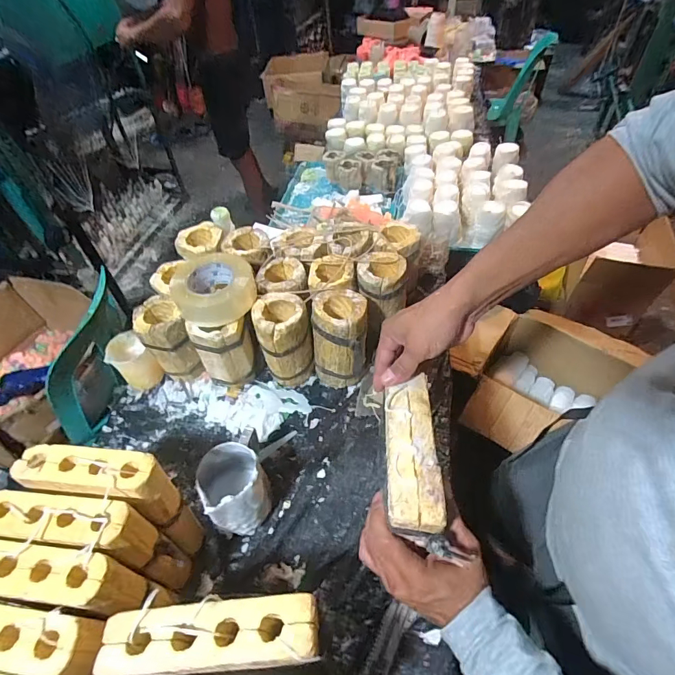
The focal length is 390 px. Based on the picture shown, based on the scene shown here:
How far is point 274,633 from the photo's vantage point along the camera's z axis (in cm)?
33.6

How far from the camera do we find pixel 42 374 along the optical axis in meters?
1.038

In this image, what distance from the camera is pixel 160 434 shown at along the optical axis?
0.678 metres

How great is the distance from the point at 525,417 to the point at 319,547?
516 millimetres

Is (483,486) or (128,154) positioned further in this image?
(128,154)

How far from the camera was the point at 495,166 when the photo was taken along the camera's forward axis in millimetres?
1118

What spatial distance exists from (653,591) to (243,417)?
0.559 meters

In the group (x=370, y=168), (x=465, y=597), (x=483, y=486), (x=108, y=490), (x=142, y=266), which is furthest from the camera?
(x=142, y=266)

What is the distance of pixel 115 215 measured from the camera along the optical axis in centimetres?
210.2

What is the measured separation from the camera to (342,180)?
117.6 cm

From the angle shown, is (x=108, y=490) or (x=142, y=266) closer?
(x=108, y=490)

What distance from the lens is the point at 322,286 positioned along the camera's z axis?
0.676m

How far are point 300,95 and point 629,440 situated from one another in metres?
1.903

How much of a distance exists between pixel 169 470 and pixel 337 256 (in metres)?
0.459

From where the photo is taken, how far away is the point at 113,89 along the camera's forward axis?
1.757 m

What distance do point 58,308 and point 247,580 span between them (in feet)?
3.478

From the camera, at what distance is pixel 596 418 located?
0.335 meters

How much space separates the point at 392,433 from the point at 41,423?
91.7 cm

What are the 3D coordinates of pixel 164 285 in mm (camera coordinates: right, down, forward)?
(-305, -92, 693)

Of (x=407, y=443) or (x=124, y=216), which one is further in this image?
(x=124, y=216)

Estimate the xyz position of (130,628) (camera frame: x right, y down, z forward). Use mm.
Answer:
(-181, 253, 343)

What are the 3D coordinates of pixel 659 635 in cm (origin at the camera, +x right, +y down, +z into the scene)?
(20.3, 18.9, 24.9)

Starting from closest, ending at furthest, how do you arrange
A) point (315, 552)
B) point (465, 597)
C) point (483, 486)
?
1. point (465, 597)
2. point (315, 552)
3. point (483, 486)
